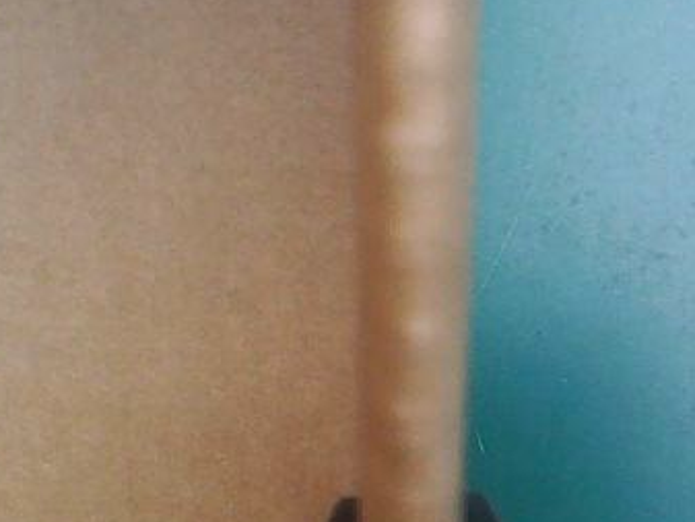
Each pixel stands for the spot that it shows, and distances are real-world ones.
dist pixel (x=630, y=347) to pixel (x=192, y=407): 20.9 cm
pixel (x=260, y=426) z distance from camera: 15.9 cm
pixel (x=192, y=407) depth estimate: 16.0 cm
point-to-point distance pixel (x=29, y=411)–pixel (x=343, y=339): 5.1 cm
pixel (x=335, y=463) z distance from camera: 16.0 cm
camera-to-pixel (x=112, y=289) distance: 15.7 cm
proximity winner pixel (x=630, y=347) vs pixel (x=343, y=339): Pixel (x=343, y=339)
